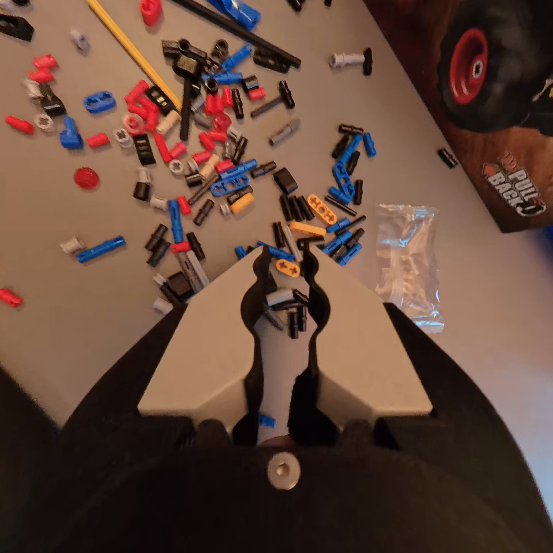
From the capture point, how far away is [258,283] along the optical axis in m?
0.103

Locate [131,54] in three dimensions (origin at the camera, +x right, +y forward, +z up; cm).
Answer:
(-7.9, 15.8, 12.2)

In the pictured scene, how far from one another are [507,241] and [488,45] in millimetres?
133

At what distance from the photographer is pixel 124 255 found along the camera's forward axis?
15.8cm

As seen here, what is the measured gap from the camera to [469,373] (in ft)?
0.662

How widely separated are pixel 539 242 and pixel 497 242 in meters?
0.042

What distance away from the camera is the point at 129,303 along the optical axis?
15.8 cm

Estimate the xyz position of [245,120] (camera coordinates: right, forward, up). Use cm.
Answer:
(-1.9, 17.4, 9.6)

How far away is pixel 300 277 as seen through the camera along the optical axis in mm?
179

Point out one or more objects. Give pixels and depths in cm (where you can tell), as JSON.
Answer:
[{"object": "empty clear bag", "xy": [406, 258]}, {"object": "grey table", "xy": [40, 320], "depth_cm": 14.9}]

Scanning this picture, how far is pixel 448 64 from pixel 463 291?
0.149 metres

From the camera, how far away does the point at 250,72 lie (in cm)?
17.5

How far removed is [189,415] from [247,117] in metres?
0.170

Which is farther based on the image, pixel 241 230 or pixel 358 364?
pixel 241 230

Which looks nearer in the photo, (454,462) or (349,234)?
(454,462)

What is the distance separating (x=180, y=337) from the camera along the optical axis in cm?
8.1

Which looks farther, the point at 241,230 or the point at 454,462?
the point at 241,230

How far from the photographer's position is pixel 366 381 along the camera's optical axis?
0.069 meters
